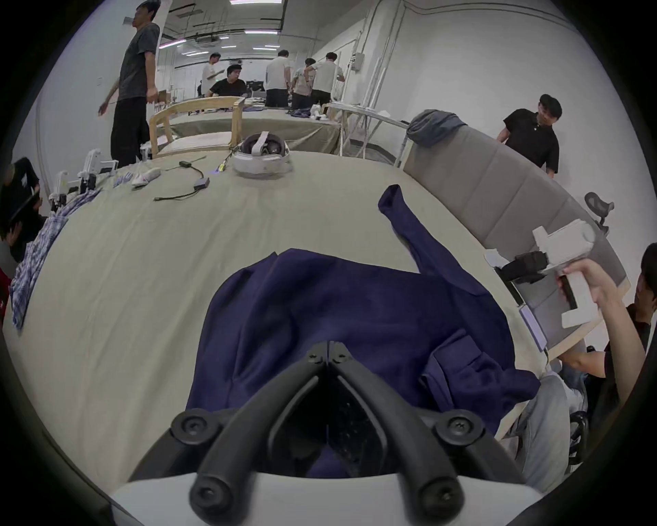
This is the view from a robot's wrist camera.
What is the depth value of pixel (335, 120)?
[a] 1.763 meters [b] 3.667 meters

a

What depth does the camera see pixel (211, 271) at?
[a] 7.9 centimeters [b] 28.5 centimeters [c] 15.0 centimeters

b

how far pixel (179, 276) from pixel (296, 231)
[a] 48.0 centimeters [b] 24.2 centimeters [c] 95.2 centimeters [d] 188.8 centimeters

b

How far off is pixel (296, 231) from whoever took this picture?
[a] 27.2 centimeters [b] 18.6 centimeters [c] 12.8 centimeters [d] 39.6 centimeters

d

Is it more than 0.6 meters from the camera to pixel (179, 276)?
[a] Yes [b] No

b

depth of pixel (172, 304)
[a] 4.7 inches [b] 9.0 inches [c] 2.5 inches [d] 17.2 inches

b

